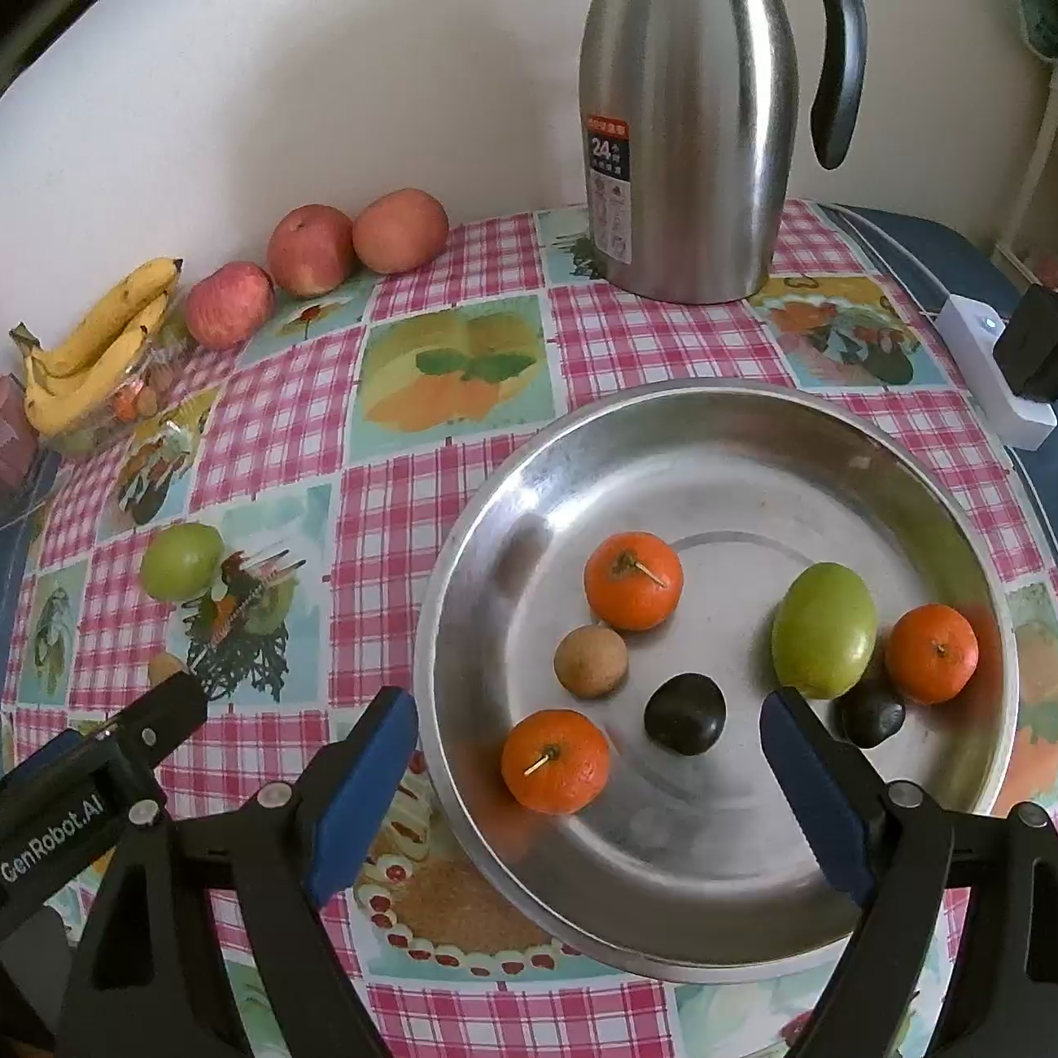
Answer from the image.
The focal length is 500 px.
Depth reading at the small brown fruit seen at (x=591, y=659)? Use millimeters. Approximately 171 millimeters
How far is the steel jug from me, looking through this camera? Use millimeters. Approximately 185 millimeters
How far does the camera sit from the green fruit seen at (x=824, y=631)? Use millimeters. Approximately 155 millimeters
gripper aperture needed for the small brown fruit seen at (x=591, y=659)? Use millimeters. Approximately 26 millimeters
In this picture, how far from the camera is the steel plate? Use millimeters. Approximately 213 millimeters
